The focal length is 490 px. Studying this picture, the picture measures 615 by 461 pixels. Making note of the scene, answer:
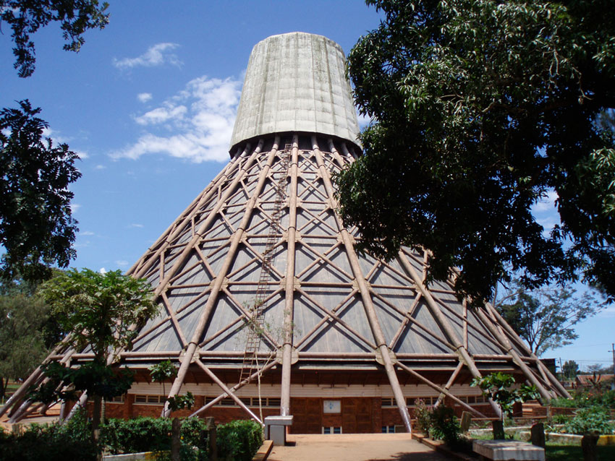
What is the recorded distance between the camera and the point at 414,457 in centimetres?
1267

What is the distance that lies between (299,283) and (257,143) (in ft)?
46.5

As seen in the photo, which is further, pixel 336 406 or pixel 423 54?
pixel 336 406

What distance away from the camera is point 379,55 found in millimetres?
13117

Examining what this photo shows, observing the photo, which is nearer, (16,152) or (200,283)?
(16,152)

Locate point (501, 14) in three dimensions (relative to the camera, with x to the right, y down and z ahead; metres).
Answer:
(4.01, -4.45, 10.05)

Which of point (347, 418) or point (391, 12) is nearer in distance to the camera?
point (391, 12)

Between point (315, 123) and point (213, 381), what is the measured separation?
1856 centimetres

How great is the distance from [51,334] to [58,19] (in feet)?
149

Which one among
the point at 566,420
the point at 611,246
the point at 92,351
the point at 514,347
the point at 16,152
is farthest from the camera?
the point at 514,347

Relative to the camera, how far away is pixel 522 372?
21172 mm

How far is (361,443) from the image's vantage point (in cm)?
1523

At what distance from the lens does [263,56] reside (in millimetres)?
35125

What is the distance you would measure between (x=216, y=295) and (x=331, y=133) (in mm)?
14834

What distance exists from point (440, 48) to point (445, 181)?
10.5 ft

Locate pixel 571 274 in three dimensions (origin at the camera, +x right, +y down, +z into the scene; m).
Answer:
(6.99, 1.18, 12.88)

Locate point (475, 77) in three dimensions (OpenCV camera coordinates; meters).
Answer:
(3.74, -3.40, 10.84)

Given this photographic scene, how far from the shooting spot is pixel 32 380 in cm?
2225

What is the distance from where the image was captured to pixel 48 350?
46.4 m

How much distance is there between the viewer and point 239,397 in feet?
62.2

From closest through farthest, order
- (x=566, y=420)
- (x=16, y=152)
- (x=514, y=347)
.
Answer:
1. (x=16, y=152)
2. (x=566, y=420)
3. (x=514, y=347)

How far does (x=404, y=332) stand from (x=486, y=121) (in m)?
11.4

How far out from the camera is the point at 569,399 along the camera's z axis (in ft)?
65.2
